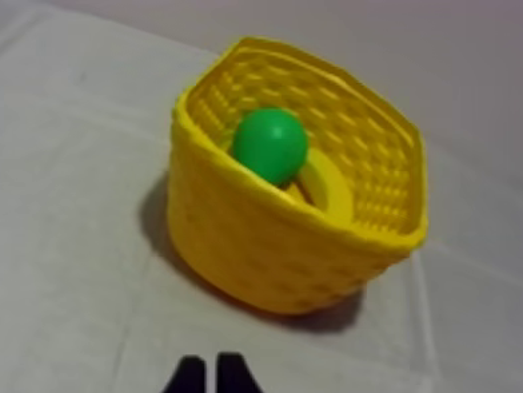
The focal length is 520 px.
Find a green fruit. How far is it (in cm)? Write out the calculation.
Location: (270, 145)
Endpoints: (240, 121), (303, 163)
Apparent span = sqrt((303 - 240)^2 + (163 - 121)^2) = 76 px
Actual span ≈ 6.3 cm
Depth = focal length * actual span / apparent span = 520 * 6.3 / 76 = 43.1 cm
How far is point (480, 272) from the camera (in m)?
0.489
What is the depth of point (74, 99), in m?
0.444
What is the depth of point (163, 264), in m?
0.352
